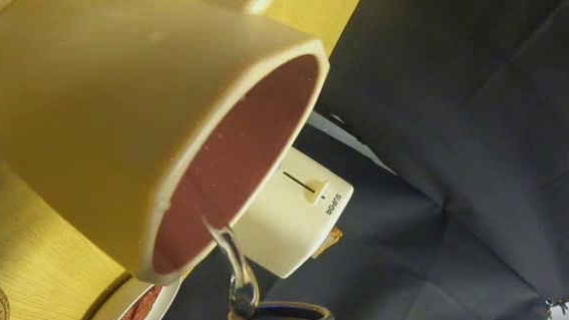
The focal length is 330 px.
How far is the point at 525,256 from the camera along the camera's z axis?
3.288 feet

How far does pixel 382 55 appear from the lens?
36.81 inches

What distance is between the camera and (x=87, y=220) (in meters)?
0.07

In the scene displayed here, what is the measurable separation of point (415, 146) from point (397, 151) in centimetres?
6.8

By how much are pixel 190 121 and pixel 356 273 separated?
32.47 inches

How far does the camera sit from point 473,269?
95.3 cm

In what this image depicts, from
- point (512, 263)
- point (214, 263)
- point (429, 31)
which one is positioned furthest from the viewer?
point (512, 263)

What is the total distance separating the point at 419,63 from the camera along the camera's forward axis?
898 millimetres

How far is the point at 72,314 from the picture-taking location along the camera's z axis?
0.22 meters

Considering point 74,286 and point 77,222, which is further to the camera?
point 74,286

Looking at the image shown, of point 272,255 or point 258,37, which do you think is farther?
point 272,255

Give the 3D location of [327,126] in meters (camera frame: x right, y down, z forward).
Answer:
(0.146, -0.138, 1.123)

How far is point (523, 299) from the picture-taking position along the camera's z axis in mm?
973

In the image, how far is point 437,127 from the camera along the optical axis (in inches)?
38.44

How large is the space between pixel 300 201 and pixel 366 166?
0.69 meters

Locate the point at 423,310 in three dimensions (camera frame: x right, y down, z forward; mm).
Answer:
(407, 465, 777)

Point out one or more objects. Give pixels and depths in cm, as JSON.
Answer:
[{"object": "cup", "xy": [127, 122], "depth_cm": 6.0}]

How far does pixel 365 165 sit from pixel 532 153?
584 mm
